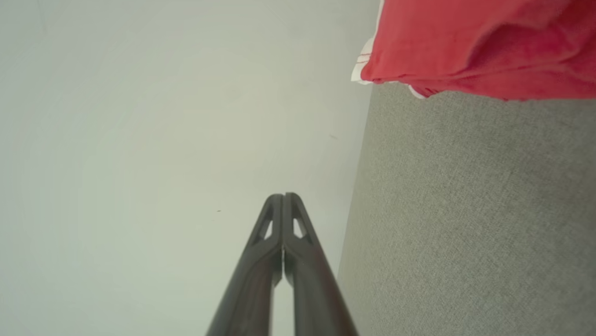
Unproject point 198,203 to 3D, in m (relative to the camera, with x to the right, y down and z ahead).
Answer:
(-0.224, 0.081, 0.623)

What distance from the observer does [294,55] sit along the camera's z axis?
1.669 feet

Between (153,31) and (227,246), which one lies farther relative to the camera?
(227,246)

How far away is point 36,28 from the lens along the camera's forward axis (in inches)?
18.64

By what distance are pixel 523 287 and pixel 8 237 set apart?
3.062 ft

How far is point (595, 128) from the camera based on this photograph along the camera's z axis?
0.391 feet

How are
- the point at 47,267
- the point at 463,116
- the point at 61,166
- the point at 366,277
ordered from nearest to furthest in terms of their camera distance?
the point at 463,116, the point at 366,277, the point at 61,166, the point at 47,267

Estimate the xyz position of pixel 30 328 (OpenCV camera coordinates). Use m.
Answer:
(-0.703, 0.418, 0.660)

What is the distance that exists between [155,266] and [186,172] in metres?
0.291

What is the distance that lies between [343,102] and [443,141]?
0.338 meters

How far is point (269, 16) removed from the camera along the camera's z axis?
0.484m

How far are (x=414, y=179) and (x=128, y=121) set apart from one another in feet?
1.735

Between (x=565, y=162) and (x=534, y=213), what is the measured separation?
29mm

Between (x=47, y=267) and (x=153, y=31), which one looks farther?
(x=47, y=267)

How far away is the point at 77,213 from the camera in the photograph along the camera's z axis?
62.3 cm

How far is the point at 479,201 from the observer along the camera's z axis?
0.594 feet

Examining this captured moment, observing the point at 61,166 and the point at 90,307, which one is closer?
the point at 61,166

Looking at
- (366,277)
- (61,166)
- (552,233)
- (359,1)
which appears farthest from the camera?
(61,166)

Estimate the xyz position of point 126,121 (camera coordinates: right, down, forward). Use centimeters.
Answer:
(-33.1, -8.9, 54.5)

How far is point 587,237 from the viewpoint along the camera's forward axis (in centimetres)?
11.8

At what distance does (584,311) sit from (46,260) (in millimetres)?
968

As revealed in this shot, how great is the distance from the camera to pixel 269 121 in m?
0.554

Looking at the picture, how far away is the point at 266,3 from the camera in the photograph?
476 millimetres
